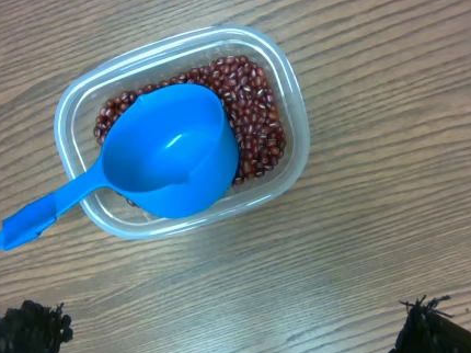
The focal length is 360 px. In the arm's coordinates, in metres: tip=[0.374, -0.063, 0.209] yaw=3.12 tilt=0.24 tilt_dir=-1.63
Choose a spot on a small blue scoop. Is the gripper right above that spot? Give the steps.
Small blue scoop: at (165, 163)
Going straight down, the gripper lands at: (231, 205)
Offset right in the picture ≈ -0.050 m
Offset up in the picture ≈ 0.024 m
Picture right, in the arm's axes = (cos(yaw), sin(yaw)) = (cos(3.12), sin(3.12)) = (-1.000, 0.022)
Picture up, in the arm's axes = (-sin(yaw), cos(yaw)) = (-0.022, -1.000)
Move = offset right * picture right + offset up * picture up = -0.050 * (-1.000, 0.022) + 0.024 * (-0.022, -1.000) = (0.049, -0.025) m
New position = tip + move = (0.374, -0.063) + (0.049, -0.025) = (0.423, -0.088) m
Distance to move = sqrt(0.049^2 + (-0.025)^2) = 0.055 m
Lined up (within 0.02 m)? 0.055 >= 0.02, so no
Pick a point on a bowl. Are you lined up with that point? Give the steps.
Bowl: at (144, 67)
Going straight down, the gripper lands at: (231, 205)
Offset right in the picture ≈ -0.057 m
Offset up in the picture ≈ 0.089 m
Picture right, in the arm's axes = (cos(yaw), sin(yaw)) = (cos(3.12), sin(3.12)) = (-1.000, 0.022)
Picture up, in the arm's axes = (-sin(yaw), cos(yaw)) = (-0.022, -1.000)
Move = offset right * picture right + offset up * picture up = -0.057 * (-1.000, 0.022) + 0.089 * (-0.022, -1.000) = (0.055, -0.090) m
New position = tip + move = (0.374, -0.063) + (0.055, -0.090) = (0.429, -0.153) m
Distance to move = sqrt(0.055^2 + (-0.090)^2) = 0.105 m
Lined up (within 0.02 m)? 0.105 >= 0.02, so no
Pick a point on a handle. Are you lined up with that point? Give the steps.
Handle: at (24, 224)
Going straight down, the gripper lands at: (231, 205)
Offset right in the picture ≈ -0.132 m
Offset up in the picture ≈ -0.010 m
Picture right, in the arm's axes = (cos(yaw), sin(yaw)) = (cos(3.12), sin(3.12)) = (-1.000, 0.022)
Picture up, in the arm's axes = (-sin(yaw), cos(yaw)) = (-0.022, -1.000)
Move = offset right * picture right + offset up * picture up = -0.132 * (-1.000, 0.022) + (-0.010) * (-0.022, -1.000) = (0.132, 0.007) m
New position = tip + move = (0.374, -0.063) + (0.132, 0.007) = (0.506, -0.056) m
Distance to move = sqrt(0.132^2 + 0.007^2) = 0.132 m
Lined up (within 0.02 m)? 0.132 >= 0.02, so no
